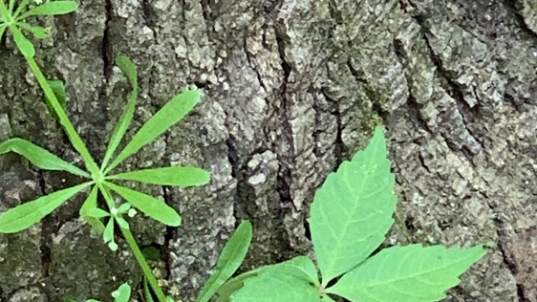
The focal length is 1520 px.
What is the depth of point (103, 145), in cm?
49.3
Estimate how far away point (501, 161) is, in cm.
54.6
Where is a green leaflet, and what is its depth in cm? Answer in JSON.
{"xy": [406, 277], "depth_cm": 45.1}
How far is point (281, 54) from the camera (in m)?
0.505
